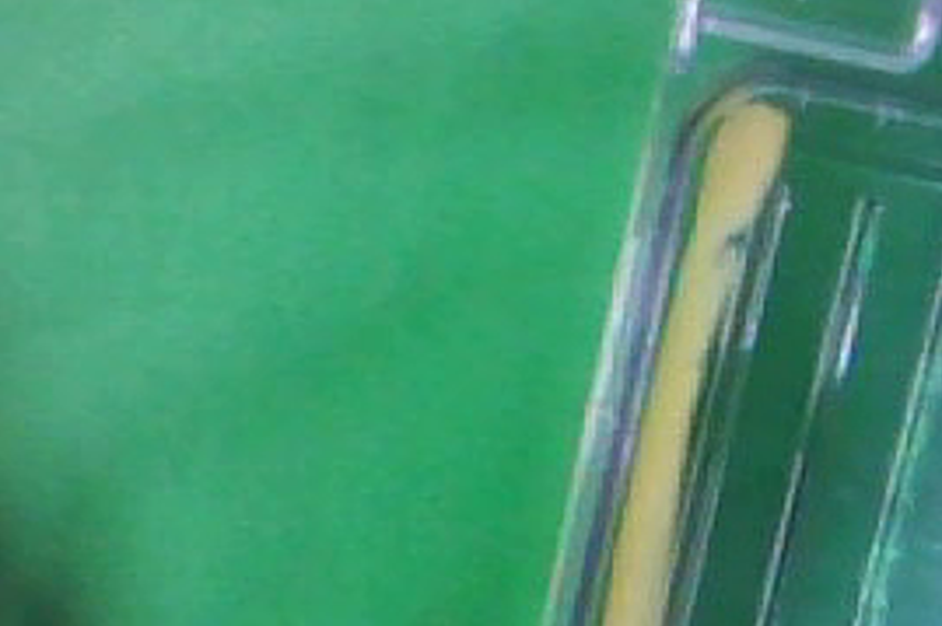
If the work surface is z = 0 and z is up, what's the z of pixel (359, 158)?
0 millimetres.
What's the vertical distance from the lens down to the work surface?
195 millimetres.
